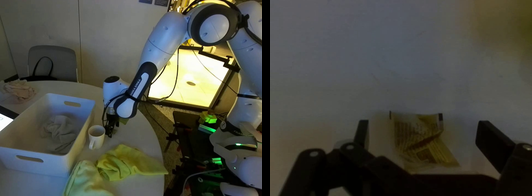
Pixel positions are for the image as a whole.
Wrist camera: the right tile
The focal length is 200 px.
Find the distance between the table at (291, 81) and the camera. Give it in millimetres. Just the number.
161
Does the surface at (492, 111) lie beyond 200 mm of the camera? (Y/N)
N
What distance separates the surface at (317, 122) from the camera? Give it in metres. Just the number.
0.171
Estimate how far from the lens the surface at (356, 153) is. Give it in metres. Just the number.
0.108
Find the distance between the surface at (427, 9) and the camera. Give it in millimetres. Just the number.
148
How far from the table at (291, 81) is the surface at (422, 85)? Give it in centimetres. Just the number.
10.8
